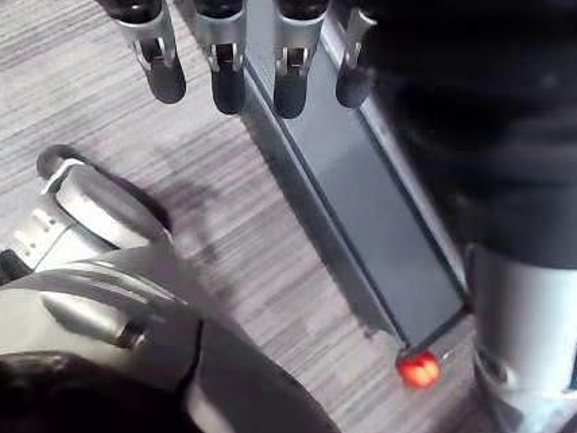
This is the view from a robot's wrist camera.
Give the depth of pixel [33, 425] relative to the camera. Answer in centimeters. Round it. 10 cm
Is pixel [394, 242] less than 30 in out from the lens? yes
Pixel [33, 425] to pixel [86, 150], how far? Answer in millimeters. 481 mm
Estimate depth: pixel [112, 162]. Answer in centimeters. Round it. 53 cm
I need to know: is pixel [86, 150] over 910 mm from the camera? no
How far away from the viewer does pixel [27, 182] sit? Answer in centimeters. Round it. 50 cm
